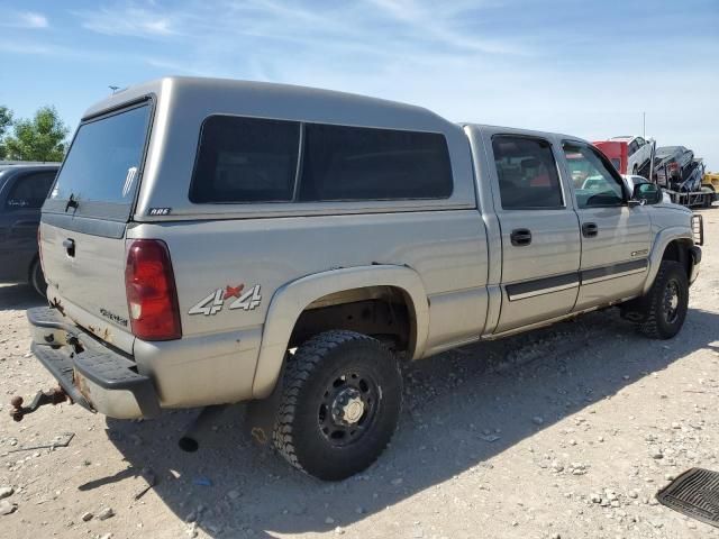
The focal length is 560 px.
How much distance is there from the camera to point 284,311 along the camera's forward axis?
2648mm

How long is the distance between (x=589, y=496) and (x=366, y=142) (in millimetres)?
2204

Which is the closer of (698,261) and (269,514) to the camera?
(269,514)

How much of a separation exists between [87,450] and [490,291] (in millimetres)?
2656

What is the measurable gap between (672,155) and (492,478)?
80.2ft

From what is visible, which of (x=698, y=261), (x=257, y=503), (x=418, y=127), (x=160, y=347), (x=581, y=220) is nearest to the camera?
(x=160, y=347)

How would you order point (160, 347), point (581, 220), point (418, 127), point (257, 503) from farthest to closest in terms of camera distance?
point (581, 220) → point (418, 127) → point (257, 503) → point (160, 347)

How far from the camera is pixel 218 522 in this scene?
2682 millimetres

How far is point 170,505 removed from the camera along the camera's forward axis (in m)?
2.82

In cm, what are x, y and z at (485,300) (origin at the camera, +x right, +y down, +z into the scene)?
(81, 20, 360)

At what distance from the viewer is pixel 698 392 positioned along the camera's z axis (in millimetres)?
4168

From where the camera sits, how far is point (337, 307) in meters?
3.29

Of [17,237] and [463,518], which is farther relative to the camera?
[17,237]

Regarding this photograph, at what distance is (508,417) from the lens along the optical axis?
3.79 m

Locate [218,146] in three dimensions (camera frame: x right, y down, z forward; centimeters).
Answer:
(-65, -57, 260)

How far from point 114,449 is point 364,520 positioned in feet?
5.39

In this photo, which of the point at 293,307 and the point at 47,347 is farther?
the point at 47,347

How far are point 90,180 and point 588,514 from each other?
315 centimetres

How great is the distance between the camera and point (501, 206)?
3730 mm

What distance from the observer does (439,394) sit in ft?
13.6

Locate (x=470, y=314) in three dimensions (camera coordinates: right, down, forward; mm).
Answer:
(698, 287, 3547)

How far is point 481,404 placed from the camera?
399 cm

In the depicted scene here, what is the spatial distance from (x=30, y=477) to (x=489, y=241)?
297 cm
